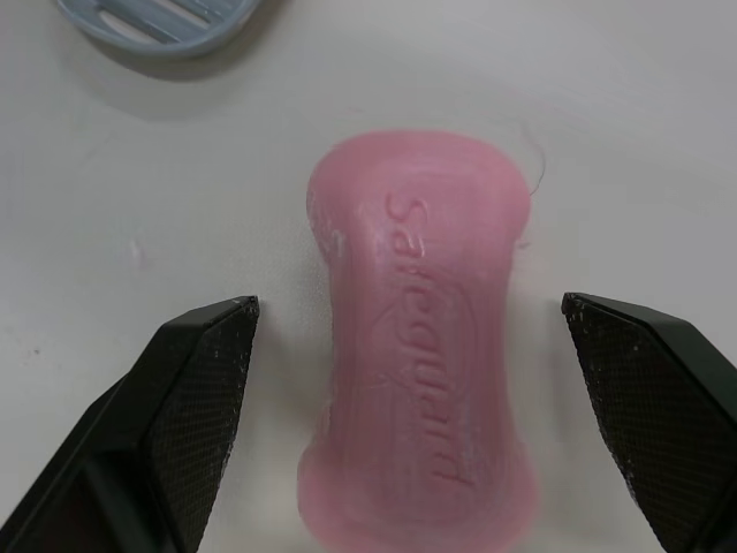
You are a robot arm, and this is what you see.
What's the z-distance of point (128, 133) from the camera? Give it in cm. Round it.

~11 cm.

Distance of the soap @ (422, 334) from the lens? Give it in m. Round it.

~0.08 m.

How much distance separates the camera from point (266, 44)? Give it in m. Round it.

~0.11 m.

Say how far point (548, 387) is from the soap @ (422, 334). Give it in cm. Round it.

~4 cm.

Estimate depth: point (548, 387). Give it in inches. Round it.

~4 in.

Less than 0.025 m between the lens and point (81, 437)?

No.

